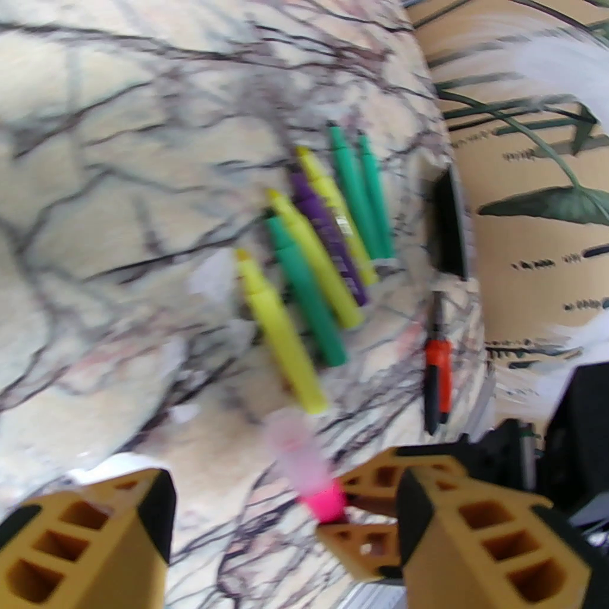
[request] In end-effector terms, how much left/right and up/down until the tool tip points at the purple marker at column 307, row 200? Answer in cm.
[reply] Right: 2.7cm, up: 1.9cm
[request] Is the green pen at column 379, row 208 further left than the gripper is? Write 1 for yes and 0 for no.
[reply] 0
[request] What forward distance along the gripper's axis separates the fingertips from the purple marker? Answer in cm.
[reply] ~19.6cm
[request] How much more must the gripper move forward for its fingers to be level with the green pen at column 379, row 208? Answer in cm.
[reply] ~25.9cm
